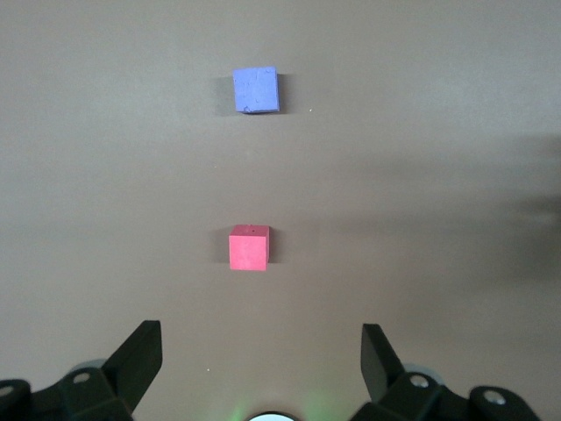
Were the pinkish-red block at (248, 239) dragged directly toward the gripper, would it drift right or left in this view?
Answer: right
If a horizontal line sweeps down the photo from its top edge, which would it touch first, the purple-blue cube at (256, 83) or the pinkish-red block at (248, 239)?
Answer: the purple-blue cube
